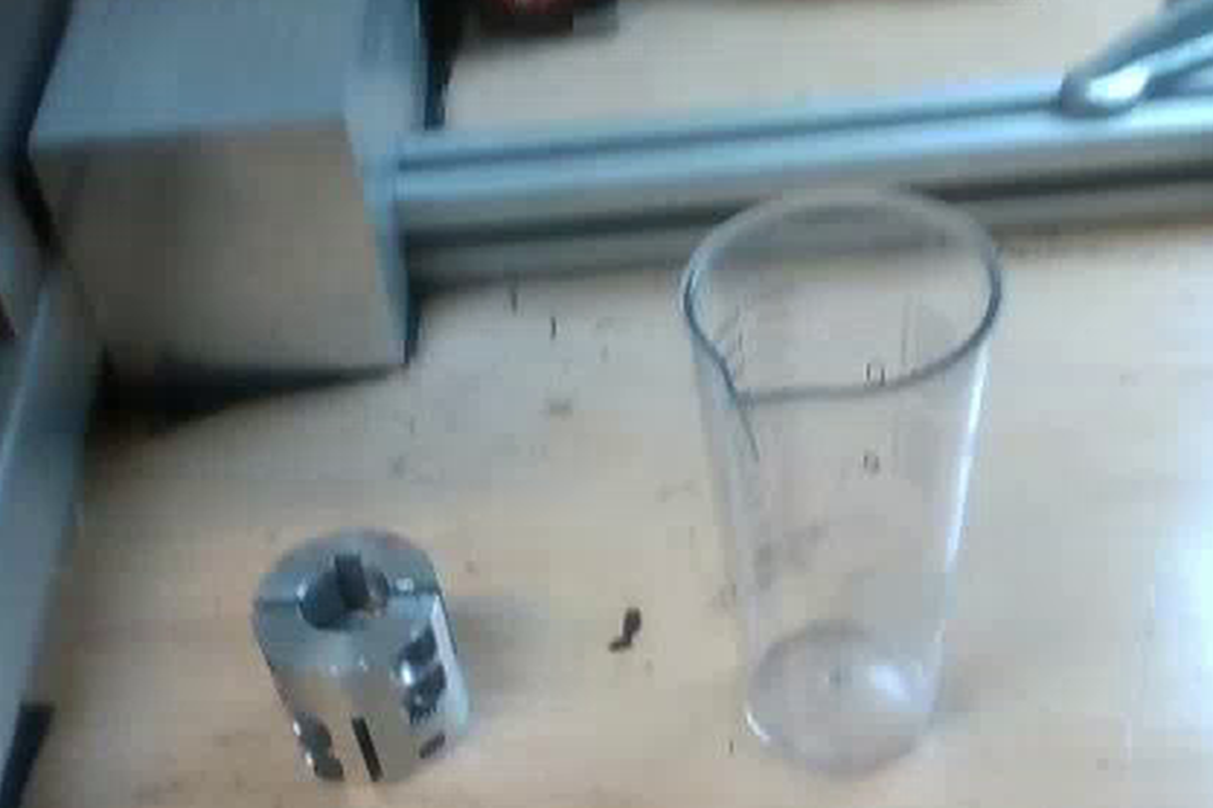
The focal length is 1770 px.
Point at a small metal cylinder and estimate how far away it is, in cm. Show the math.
Location: (350, 620)
Opposite edges: (324, 540), (402, 774)
Span in pixels = √((402 - 324)² + (774 - 540)²) = 247 px
Real span ≈ 5.4 cm
Depth = focal length × real span / span in pixels = 1770 × 5.4 / 247 = 38.7 cm
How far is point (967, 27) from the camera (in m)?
0.560
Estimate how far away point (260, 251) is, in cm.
44.9
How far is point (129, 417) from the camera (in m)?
0.487
